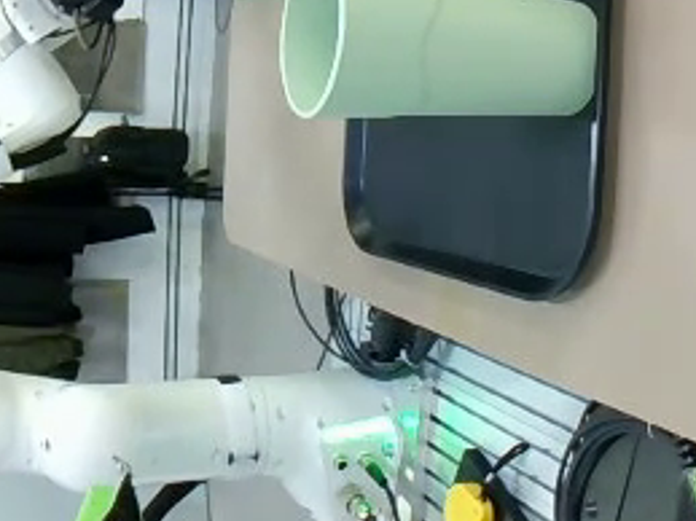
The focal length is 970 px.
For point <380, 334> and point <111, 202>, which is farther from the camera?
point <111, 202>
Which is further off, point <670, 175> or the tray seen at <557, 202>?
the tray seen at <557, 202>
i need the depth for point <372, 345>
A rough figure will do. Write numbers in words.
one hundred four centimetres
